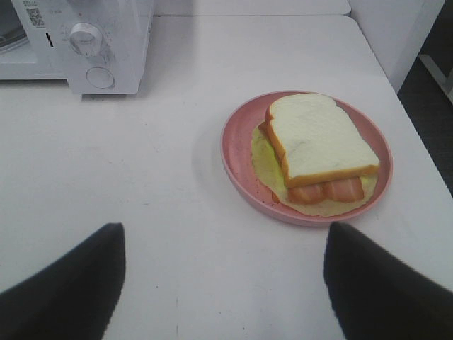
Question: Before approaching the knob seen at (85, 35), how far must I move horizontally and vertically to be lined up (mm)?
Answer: Left 158mm / up 56mm

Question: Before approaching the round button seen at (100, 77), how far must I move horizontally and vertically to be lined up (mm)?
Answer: Left 163mm / up 1mm

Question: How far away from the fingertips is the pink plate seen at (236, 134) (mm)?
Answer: 353mm

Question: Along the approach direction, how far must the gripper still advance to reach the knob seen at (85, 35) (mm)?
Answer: 344mm

